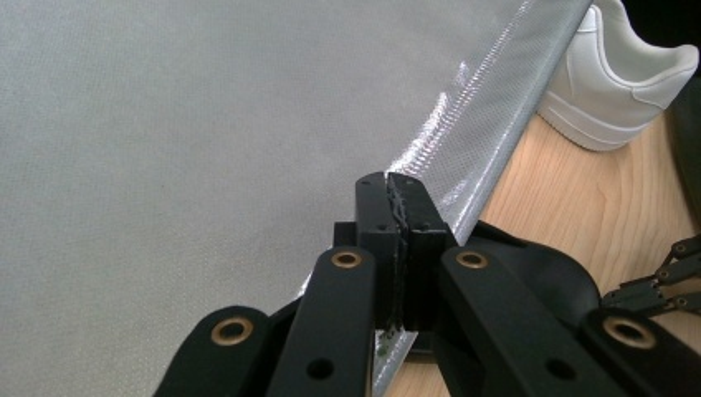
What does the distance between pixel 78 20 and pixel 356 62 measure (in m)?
0.11

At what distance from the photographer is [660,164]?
0.38 metres

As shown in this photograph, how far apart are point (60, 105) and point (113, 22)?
44 mm

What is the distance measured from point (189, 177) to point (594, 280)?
344mm

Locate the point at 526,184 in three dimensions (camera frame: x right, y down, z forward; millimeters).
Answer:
(174, -14, 355)

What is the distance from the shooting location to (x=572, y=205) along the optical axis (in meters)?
0.35

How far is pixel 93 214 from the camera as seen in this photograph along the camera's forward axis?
0.349 ft

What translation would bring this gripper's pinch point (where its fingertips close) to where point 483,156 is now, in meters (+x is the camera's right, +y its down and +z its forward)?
(0.032, -0.015, 0.001)

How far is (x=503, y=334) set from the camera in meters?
0.06

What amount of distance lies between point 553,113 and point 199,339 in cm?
41.5

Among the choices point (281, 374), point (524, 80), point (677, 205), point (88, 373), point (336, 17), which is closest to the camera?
point (281, 374)

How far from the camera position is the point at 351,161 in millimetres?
133

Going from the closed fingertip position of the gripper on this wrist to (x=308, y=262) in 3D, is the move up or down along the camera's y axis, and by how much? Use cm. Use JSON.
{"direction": "down", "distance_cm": 1.8}

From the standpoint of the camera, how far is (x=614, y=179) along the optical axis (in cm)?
36.7

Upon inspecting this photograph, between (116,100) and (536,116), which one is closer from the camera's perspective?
(116,100)

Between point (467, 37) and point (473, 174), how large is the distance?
0.287 ft

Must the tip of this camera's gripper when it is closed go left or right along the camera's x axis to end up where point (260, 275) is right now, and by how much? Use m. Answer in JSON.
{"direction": "left", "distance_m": 0.037}

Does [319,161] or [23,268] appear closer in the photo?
[23,268]

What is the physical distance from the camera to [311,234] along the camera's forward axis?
0.12 meters

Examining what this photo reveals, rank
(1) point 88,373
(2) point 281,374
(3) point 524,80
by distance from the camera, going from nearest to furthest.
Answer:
(2) point 281,374, (1) point 88,373, (3) point 524,80

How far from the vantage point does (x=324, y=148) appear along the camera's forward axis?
0.14 metres

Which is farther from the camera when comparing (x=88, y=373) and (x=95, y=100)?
(x=95, y=100)

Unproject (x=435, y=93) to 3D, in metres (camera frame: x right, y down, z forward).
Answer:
(0.036, -0.044, 0.151)

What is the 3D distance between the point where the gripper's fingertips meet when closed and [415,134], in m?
0.04

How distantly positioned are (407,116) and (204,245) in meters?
0.09

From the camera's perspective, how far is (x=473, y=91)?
0.480 feet

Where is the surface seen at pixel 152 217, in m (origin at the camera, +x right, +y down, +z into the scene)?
(-0.061, 0.006, 0.110)
